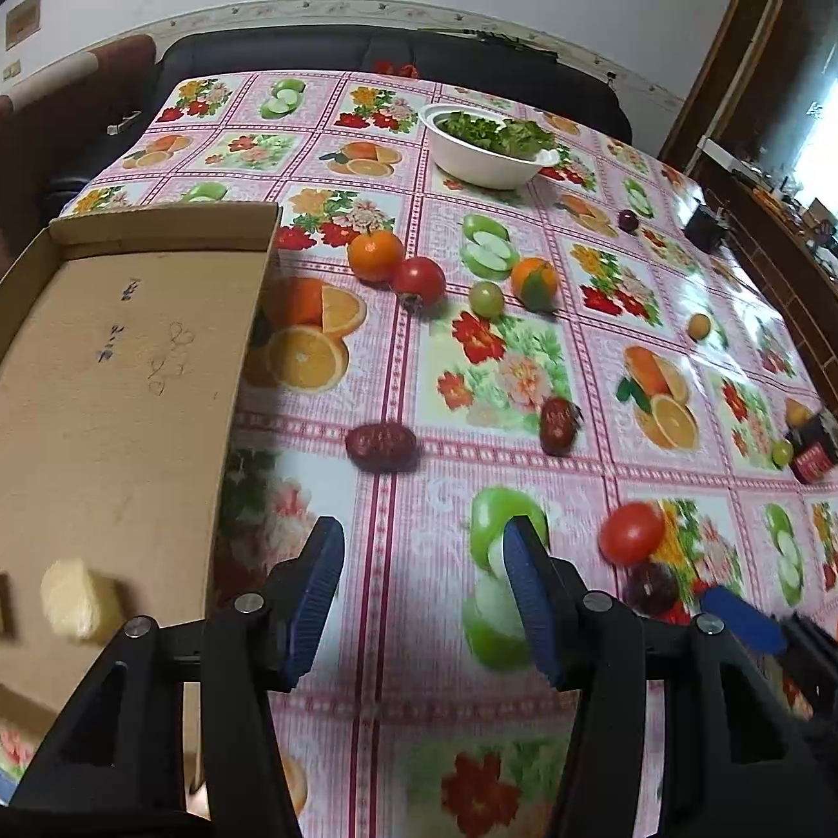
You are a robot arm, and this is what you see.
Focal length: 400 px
Counting pixel columns from the left edge, does the red tomato seen at x=633, y=530 sit in a lower-numbered column than the wrinkled red date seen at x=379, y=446?
Answer: no
Which side of the red tomato seen at x=633, y=530, left or right from the camera's view, can a gripper come in from sideways with no risk of bumping the wrinkled red date?
Answer: right
Poking the cardboard tray seen at x=100, y=399 so it moves toward the image's vertical centre line: right or left side?
Answer: left
Panning which way, left or right, would carry the cardboard tray seen at x=100, y=399 out of view before it ever reaches the centre?
Answer: right
